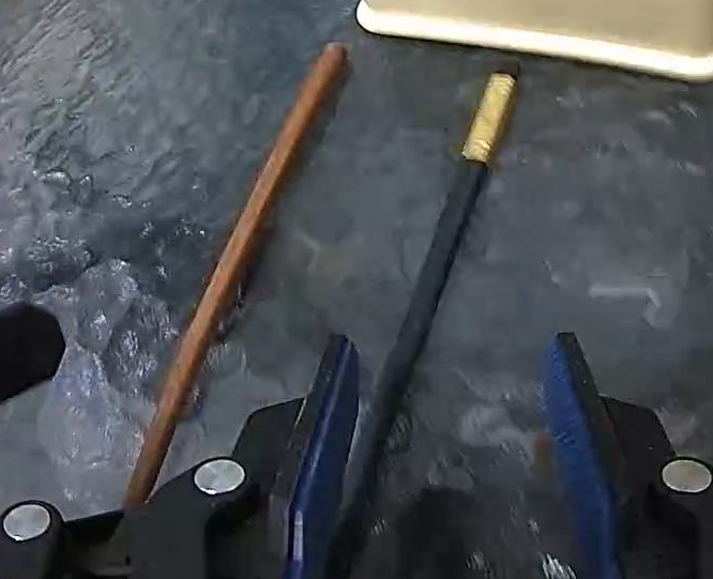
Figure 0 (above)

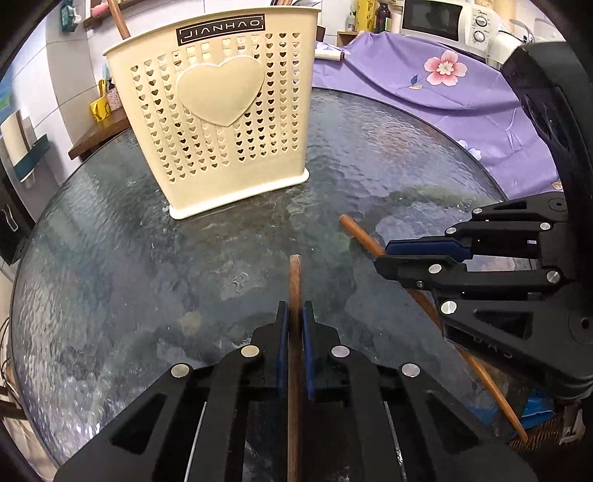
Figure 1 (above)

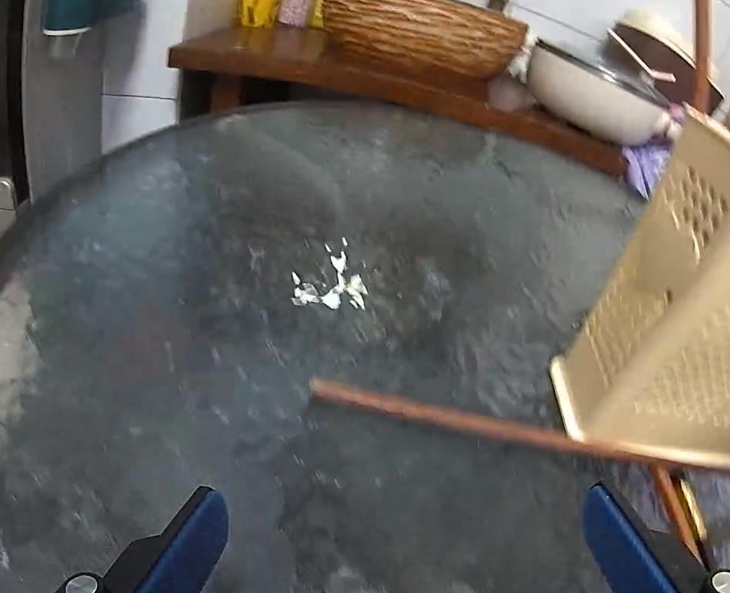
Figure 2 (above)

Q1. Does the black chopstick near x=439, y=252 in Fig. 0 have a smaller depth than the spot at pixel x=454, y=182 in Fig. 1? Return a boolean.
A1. True

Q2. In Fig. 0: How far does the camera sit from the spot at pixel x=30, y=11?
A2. About 353 millimetres.

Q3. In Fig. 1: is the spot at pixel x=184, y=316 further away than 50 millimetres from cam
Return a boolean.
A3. True

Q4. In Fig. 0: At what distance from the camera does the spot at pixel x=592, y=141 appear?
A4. About 175 millimetres.

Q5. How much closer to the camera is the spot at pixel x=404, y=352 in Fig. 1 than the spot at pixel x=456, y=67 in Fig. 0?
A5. 91 millimetres.

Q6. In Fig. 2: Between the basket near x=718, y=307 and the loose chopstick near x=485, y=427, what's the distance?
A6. About 116 millimetres.

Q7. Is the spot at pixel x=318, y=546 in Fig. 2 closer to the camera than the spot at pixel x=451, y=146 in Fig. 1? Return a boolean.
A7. True

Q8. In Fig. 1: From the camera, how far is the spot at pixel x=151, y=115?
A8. About 103 millimetres.

